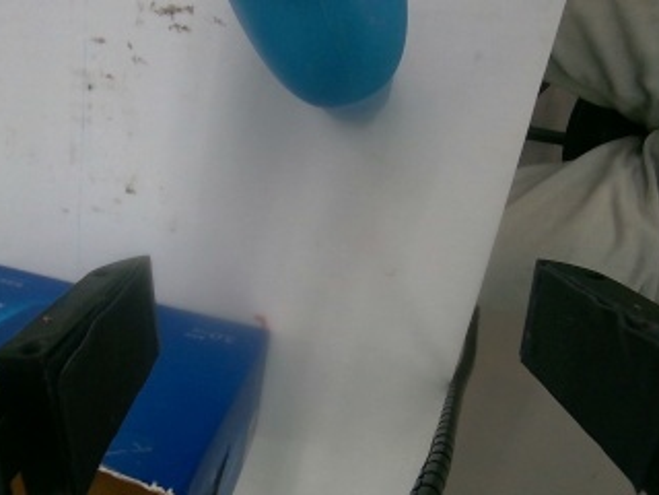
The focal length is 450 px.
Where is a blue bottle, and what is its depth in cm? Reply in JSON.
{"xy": [328, 42], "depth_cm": 12.8}
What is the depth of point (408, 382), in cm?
32.8
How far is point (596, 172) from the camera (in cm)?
40.7
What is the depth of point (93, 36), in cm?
30.4
